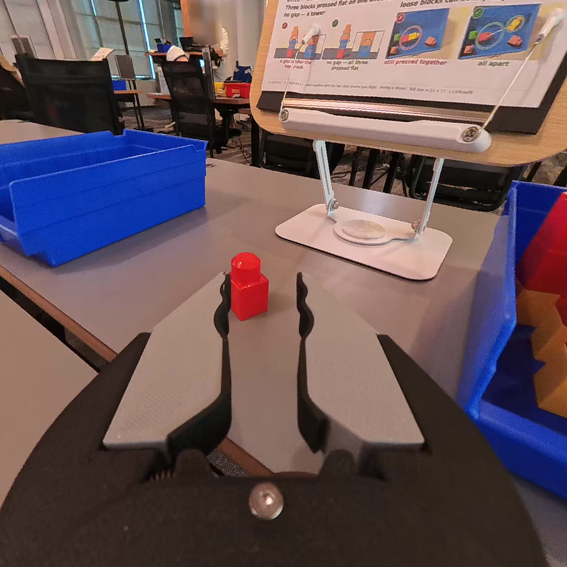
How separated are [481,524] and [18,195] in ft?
1.279

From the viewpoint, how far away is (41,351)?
22.7cm

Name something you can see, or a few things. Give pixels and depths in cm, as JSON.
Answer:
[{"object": "instruction board", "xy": [434, 33], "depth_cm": 28.4}, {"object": "red block", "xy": [249, 290], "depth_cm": 25.8}, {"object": "white stand", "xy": [367, 241], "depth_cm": 41.2}]

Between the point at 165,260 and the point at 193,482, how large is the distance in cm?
34.6

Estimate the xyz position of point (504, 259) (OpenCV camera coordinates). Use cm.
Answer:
(14.6, -1.5, 20.5)

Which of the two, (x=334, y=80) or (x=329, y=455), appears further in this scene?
(x=334, y=80)

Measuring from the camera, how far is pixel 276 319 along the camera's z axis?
0.918 ft

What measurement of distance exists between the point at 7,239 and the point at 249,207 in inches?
13.42

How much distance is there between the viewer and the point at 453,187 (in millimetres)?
1759

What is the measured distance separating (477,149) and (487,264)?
0.373 feet

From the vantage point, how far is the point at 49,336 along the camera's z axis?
0.792 feet

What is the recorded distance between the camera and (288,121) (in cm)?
34.0

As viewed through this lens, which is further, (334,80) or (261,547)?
(334,80)

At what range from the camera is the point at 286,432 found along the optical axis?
186 millimetres

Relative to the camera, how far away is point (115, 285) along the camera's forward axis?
0.310 m

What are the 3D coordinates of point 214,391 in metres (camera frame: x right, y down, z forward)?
(-0.018, 0.028, 0.071)

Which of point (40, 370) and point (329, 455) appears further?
point (40, 370)

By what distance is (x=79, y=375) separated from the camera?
210mm
